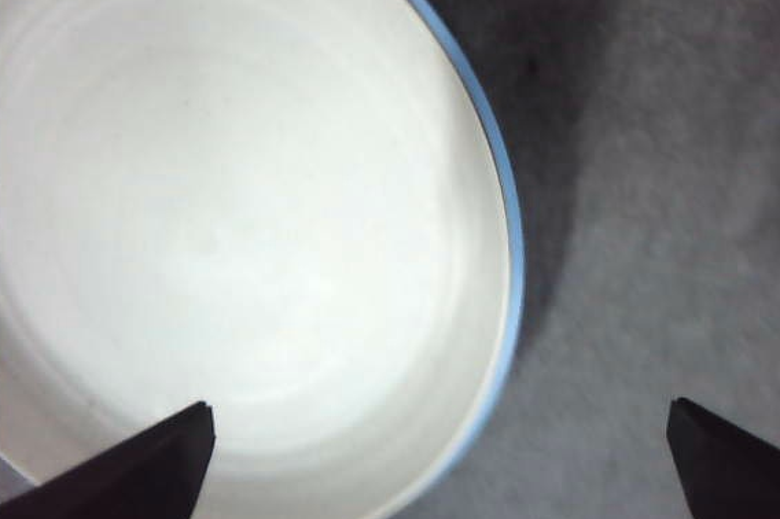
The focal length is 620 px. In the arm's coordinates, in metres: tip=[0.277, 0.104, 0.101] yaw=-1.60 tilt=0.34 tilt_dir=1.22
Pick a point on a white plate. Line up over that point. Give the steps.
White plate: at (257, 208)
Where the gripper would land: (496, 341)
Gap right in the picture ≈ -0.087 m
Gap up in the picture ≈ 0.027 m
Picture right, in the arm's axes = (cos(yaw), sin(yaw)) = (cos(-1.60), sin(-1.60)) = (-0.029, -1.000)
Picture up, in the arm's axes = (-sin(yaw), cos(yaw)) = (1.000, -0.029)
Move = gap right × picture right + gap up × picture up = -0.087 × (-0.029, -1.000) + 0.027 × (1.000, -0.029) = (0.030, 0.086) m
Target = tip + move = (0.277, 0.104) + (0.030, 0.086) = (0.307, 0.190) m
Distance to move = √(0.030² + 0.086²) = 0.091 m
Lined up already (within 0.02 m)? 0.091 ≥ 0.02, so no
